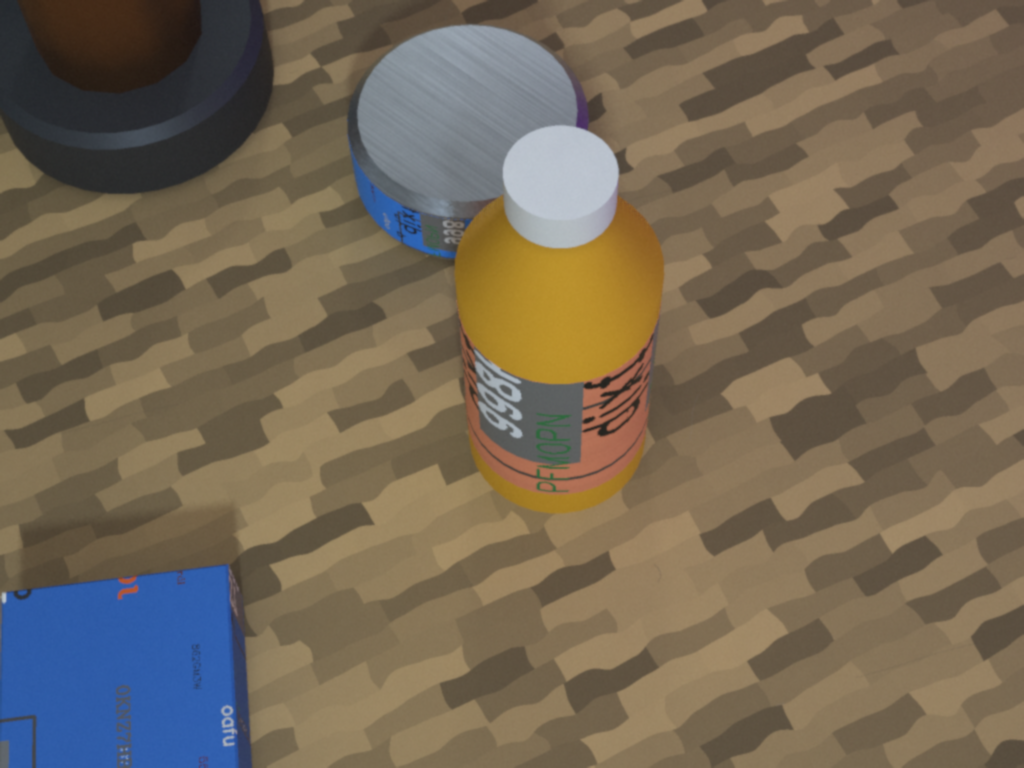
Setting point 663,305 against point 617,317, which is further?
point 663,305

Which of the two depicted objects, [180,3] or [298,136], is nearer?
[180,3]

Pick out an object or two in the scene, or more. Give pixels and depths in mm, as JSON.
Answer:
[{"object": "bottle", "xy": [558, 325], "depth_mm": 456}]

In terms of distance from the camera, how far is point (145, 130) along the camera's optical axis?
588 mm

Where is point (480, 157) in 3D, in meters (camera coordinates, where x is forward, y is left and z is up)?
(0.579, 0.011, 0.078)

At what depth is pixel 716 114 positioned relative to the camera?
630 mm

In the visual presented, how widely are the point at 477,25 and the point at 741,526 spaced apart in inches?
8.06

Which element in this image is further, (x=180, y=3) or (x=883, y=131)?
(x=883, y=131)

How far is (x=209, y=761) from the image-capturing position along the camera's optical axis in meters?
0.485

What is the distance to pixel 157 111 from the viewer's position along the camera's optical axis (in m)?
0.591

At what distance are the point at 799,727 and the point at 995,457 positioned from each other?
0.383 feet

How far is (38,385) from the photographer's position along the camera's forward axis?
57.9 centimetres

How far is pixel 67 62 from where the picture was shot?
1.917 ft

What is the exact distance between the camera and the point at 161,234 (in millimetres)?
608

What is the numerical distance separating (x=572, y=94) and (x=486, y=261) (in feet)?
0.495

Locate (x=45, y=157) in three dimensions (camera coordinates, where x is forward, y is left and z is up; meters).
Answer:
(0.604, 0.167, 0.081)

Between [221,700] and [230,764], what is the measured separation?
20 millimetres

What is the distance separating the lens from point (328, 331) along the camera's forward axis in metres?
0.588
